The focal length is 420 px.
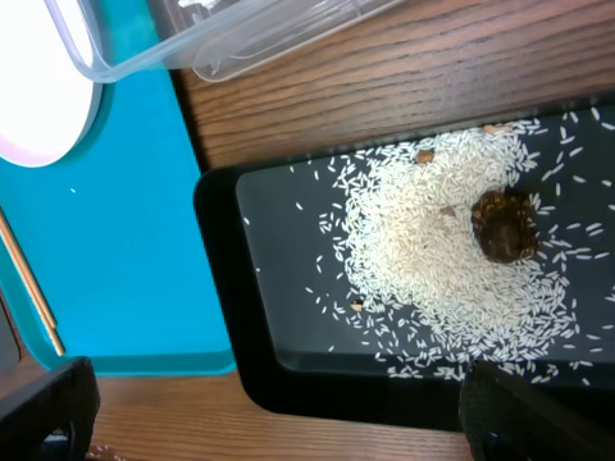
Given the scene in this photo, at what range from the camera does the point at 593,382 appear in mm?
262

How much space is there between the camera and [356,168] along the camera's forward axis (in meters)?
0.273

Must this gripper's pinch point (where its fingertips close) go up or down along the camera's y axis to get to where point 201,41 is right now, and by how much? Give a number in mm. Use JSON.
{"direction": "up", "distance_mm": 127}

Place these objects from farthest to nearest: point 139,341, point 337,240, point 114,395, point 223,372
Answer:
1. point 114,395
2. point 139,341
3. point 223,372
4. point 337,240

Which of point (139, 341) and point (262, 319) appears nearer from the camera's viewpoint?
point (262, 319)

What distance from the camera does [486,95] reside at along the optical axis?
240 mm

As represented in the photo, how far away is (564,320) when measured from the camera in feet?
0.843

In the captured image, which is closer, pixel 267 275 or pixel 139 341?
pixel 267 275

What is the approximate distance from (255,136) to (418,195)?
11.9 centimetres

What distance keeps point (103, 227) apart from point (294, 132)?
0.208 m

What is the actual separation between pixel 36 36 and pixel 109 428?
0.412m

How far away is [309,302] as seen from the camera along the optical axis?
315mm

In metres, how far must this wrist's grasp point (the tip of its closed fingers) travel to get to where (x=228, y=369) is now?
0.275

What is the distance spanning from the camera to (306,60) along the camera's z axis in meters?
0.268

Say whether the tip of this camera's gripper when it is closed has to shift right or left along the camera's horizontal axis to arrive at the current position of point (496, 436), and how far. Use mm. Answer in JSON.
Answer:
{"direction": "right", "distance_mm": 44}

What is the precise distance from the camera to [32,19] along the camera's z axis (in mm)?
321

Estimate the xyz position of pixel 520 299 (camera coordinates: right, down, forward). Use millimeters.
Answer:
(129, 42, 261)

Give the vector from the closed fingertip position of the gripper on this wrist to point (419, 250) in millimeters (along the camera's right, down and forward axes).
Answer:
(78, -22, 177)

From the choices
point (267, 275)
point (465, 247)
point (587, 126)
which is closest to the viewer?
point (587, 126)

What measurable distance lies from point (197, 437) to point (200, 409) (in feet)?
0.123

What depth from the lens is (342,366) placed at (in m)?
0.322

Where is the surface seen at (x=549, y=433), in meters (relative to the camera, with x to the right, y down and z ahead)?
(0.038, 0.032, 0.068)

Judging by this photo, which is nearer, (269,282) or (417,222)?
(417,222)

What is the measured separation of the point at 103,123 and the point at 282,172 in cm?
16.7

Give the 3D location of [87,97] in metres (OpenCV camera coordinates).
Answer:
(-0.176, -0.106, 0.319)

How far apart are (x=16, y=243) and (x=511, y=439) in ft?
1.601

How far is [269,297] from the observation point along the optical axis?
326mm
